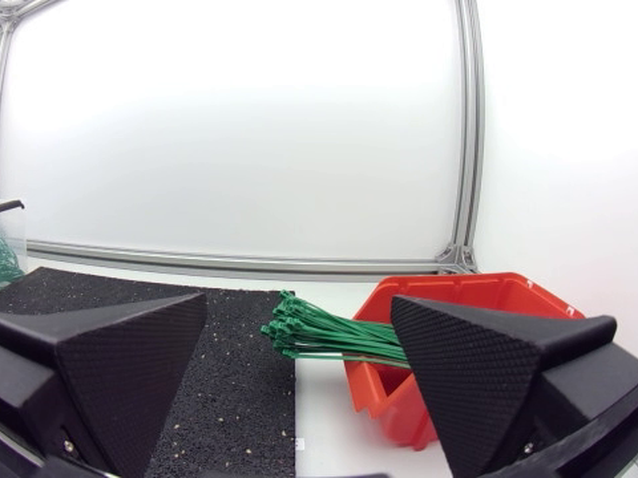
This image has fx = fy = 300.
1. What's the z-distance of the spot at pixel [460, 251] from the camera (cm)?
62.2 cm
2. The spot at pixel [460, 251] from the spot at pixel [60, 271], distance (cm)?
88.8 cm
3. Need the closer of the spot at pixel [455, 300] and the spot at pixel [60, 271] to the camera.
the spot at pixel [455, 300]
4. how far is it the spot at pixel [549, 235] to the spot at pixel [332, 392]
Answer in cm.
40.0 cm
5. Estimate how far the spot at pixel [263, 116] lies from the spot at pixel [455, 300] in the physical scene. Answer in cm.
48.4 cm
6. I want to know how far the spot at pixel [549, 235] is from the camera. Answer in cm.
38.1 cm
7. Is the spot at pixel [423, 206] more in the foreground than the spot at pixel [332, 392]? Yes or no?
no
